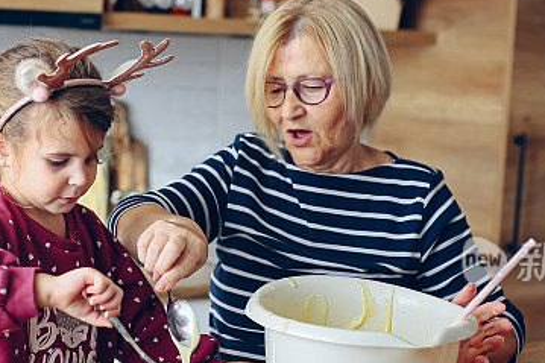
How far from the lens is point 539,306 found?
3.36m

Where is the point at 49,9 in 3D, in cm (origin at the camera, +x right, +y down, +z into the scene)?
(-56, -43, 260)

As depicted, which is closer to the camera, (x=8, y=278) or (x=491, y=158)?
(x=8, y=278)

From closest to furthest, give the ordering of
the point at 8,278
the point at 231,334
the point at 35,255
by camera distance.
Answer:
the point at 8,278, the point at 35,255, the point at 231,334

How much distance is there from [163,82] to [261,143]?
1.39 m

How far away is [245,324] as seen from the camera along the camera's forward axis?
1850 millimetres

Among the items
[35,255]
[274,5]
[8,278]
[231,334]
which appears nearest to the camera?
[8,278]

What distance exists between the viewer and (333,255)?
1856 millimetres

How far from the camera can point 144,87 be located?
3.26 m

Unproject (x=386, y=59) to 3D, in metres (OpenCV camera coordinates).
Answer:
(0.19, -0.21, 1.81)

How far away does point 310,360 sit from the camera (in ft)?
4.10

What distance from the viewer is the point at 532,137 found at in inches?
127

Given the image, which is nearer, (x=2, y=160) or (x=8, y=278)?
(x=8, y=278)

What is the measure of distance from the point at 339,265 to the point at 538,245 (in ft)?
5.44

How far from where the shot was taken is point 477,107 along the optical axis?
10.7 feet

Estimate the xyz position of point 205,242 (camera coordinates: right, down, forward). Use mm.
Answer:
(-98, 89, 1523)

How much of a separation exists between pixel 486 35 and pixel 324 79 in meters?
1.58

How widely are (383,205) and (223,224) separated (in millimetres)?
287

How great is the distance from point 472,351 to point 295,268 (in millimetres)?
379

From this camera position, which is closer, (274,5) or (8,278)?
(8,278)

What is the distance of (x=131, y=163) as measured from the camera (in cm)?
319

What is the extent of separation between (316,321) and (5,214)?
0.48 meters

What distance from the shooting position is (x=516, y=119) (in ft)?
10.4
